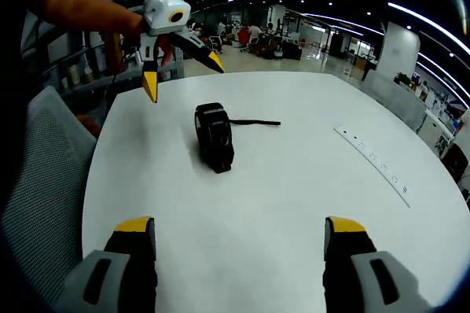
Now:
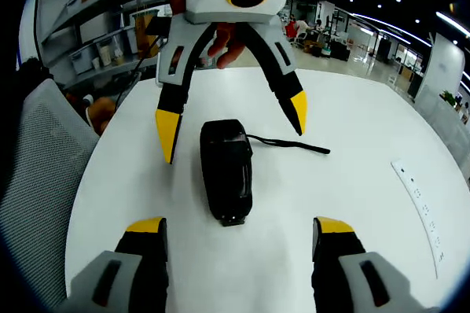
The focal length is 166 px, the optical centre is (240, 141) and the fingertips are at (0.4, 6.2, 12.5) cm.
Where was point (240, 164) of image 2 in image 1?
[224, 122]
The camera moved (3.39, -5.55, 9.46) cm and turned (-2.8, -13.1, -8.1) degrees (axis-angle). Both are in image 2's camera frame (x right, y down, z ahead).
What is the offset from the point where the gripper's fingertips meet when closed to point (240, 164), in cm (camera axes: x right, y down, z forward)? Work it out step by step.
Match in image 1: (224, 122)
Lens distortion: small
Without the rotation = (224, 122) rotated by (2.8, 13.1, 8.1) degrees = (266, 114)
Parallax in y = 114 - 164 = -50 px
Pixels from centre = 114 - 141 = -27 px
Depth = (focal length × move down - pixels from centre × move ahead) / parallax = (166 × (-5.55) - (-27) × 9.46) / (-50) = (-921.3 - (-255.42)) / (-50) = -665.88 / (-50) = 13.3 cm
Right of the camera = (x - centre x) × depth / focal length = (240 - 240) × 13.3 / 166 = 0.0 cm
Down from the camera = (y - centre y) × depth / focal length = (164 - 141) × 13.3 / 166 = 1.8 cm
Offset = (right, down, depth) - fingertips = (0.0, 1.8, 13.3) - (0.4, 6.2, 12.5) = (-0.4, -4.4, 0.8) cm
Is that point where the fingertips would close? no
